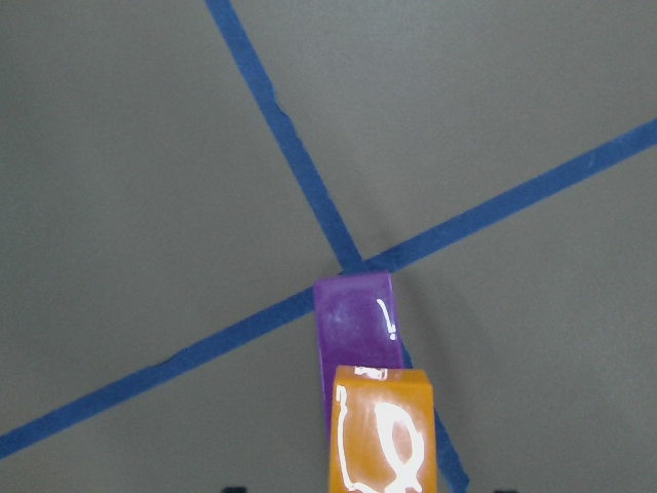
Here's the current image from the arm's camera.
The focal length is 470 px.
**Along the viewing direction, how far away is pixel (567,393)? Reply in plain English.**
Pixel (567,393) sits about 19.9 cm away.

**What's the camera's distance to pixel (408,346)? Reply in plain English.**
Looks like 20.4 cm.

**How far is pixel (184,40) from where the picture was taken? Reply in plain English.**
Looks like 21.3 cm.

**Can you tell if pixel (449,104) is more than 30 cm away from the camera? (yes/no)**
no

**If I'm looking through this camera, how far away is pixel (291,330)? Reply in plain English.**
Close to 20.9 cm.

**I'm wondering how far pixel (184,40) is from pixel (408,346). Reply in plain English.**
Roughly 16.8 cm.

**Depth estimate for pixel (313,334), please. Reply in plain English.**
The depth is 20.8 cm.

